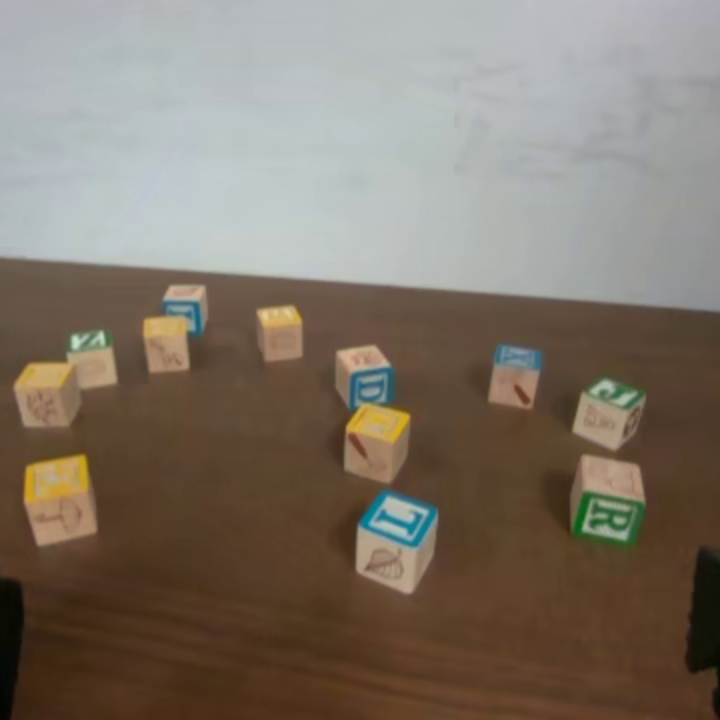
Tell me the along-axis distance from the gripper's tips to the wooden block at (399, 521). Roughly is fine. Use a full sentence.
The wooden block at (399, 521) lies ahead of the gripper tips, along the gripper axis, by 17 cm.
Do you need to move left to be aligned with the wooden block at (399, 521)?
No.
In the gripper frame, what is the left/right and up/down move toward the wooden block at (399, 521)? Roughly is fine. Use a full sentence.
The alignment correction needed for the wooden block at (399, 521) in gripper coordinates is 4 cm to the right and 12 cm down.
